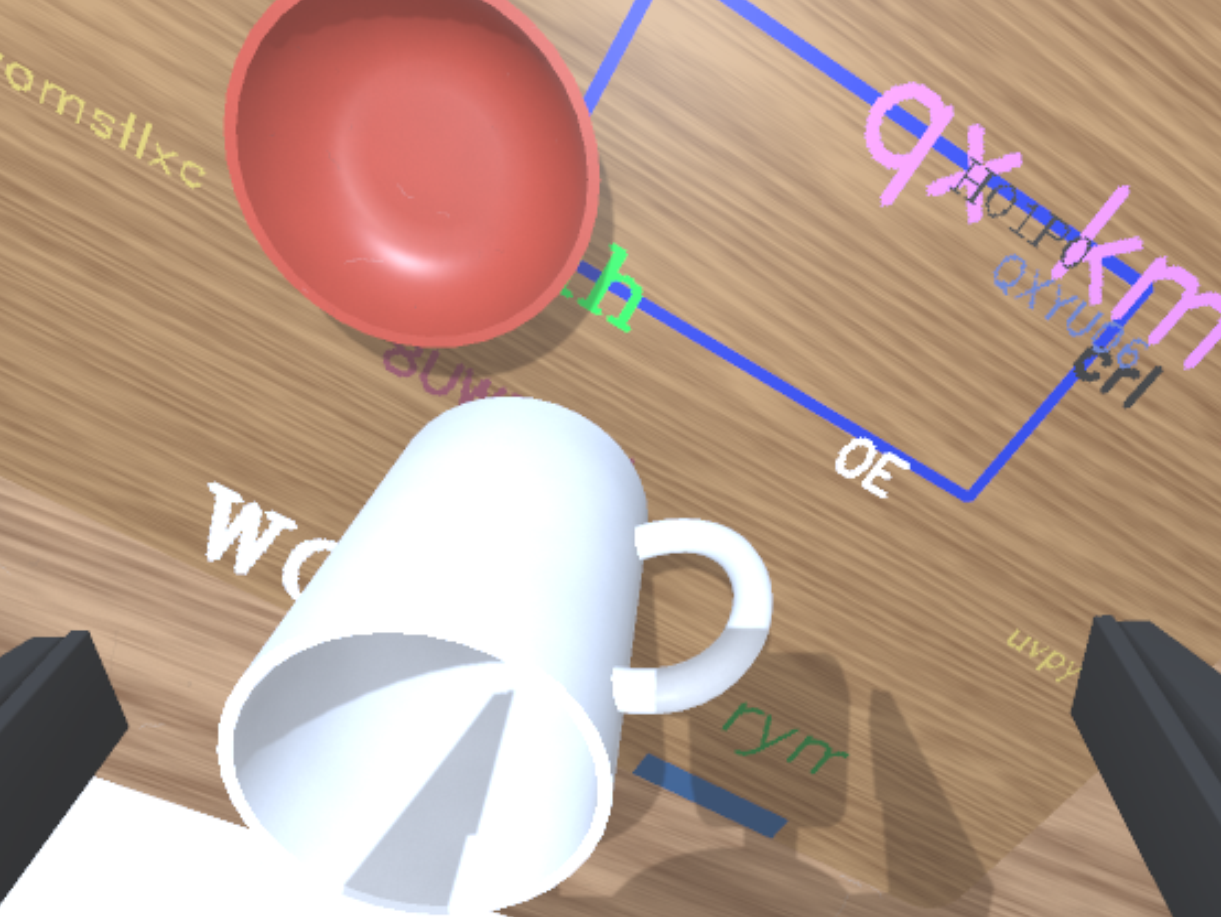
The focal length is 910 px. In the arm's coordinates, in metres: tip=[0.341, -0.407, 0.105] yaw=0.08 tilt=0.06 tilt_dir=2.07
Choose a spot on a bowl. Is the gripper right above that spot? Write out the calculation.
Bowl: pixel (411, 153)
Spot straight below the gripper: (674, 240)
Gap right in the image ≈ -0.068 m
Gap up in the image ≈ 0.025 m
Image right, in the arm's axes = (cos(yaw), sin(yaw)) = (cos(0.08), sin(0.08)) = (0.997, 0.080)
Image up, in the arm's axes = (-sin(yaw), cos(yaw)) = (-0.080, 0.997)
Move = gap right * image right + gap up * image up = -0.068 * (0.997, 0.080) + 0.025 * (-0.080, 0.997) = (-0.070, 0.019) m
Target = tip + move = (0.341, -0.407) + (-0.070, 0.019) = (0.271, -0.388) m
Length of the move = sqrt((-0.070)^2 + 0.019^2) = 0.073 m
Lined up (within 0.02 m)? 0.073 >= 0.02, so no
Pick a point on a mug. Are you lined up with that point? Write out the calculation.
Mug: pixel (452, 726)
Spot straight below the gripper: (674, 240)
Gap right in the image ≈ -0.062 m
Gap up in the image ≈ -0.123 m
Image right, in the arm's axes = (cos(yaw), sin(yaw)) = (cos(0.08), sin(0.08)) = (0.997, 0.080)
Image up, in the arm's axes = (-sin(yaw), cos(yaw)) = (-0.080, 0.997)
Move = gap right * image right + gap up * image up = -0.062 * (0.997, 0.080) + (-0.123) * (-0.080, 0.997) = (-0.052, -0.128) m
Target = tip + move = (0.341, -0.407) + (-0.052, -0.128) = (0.289, -0.535) m
Length of the move = sqrt((-0.052)^2 + (-0.128)^2) = 0.138 m
Lined up (within 0.02 m)? 0.138 >= 0.02, so no
